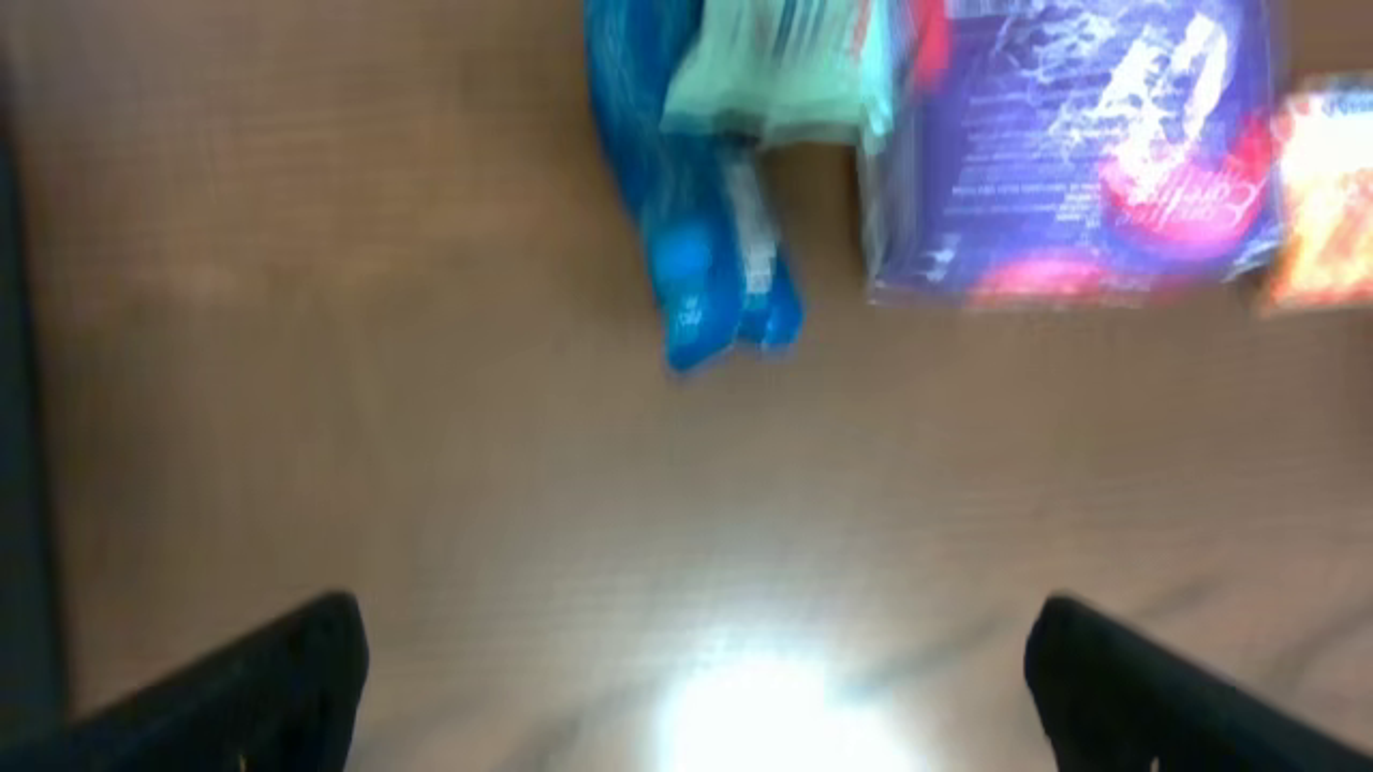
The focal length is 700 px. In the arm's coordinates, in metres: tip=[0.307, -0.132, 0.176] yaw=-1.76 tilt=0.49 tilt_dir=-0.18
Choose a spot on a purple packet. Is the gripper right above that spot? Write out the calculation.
Purple packet: pixel (1069, 189)
Going straight down, the gripper lands at: (692, 488)
Offset right in the picture: about 0.119 m
Offset up in the picture: about 0.102 m
Picture right, in the arm's axes = (cos(yaw), sin(yaw)) = (cos(-1.76), sin(-1.76)) = (-0.188, -0.982)
Picture up, in the arm's axes = (-sin(yaw), cos(yaw)) = (0.982, -0.188)
Move = offset right * picture right + offset up * picture up = 0.119 * (-0.188, -0.982) + 0.102 * (0.982, -0.188) = (0.078, -0.136) m
Target = tip + move = (0.307, -0.132) + (0.078, -0.136) = (0.385, -0.268) m
Distance to move = sqrt(0.078^2 + (-0.136)^2) = 0.157 m
Lined up (within 0.02 m)? 0.157 >= 0.02, so no
